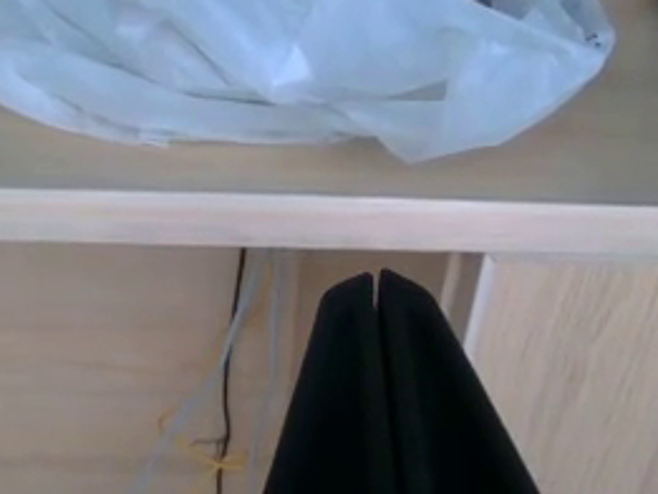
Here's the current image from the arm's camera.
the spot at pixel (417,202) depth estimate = 269 millimeters
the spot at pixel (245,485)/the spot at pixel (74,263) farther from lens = the spot at pixel (245,485)
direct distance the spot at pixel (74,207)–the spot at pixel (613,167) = 184 millimeters
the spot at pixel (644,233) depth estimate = 281 millimeters
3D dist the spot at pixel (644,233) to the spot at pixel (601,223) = 16 millimeters
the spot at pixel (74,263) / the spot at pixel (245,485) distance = 366 millimeters
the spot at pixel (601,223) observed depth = 278 millimeters
